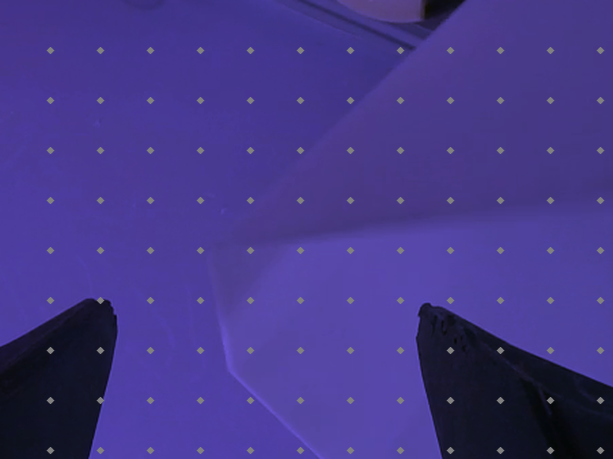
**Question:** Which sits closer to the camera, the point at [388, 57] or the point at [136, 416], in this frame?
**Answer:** the point at [136, 416]

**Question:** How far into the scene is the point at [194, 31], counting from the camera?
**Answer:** approximately 47.9 cm

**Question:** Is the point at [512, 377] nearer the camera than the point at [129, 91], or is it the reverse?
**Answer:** the point at [512, 377]

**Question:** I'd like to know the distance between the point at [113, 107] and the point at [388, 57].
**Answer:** approximately 23.7 cm

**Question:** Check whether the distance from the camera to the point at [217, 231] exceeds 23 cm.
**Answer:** yes

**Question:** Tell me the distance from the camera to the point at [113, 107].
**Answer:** approximately 43.2 cm

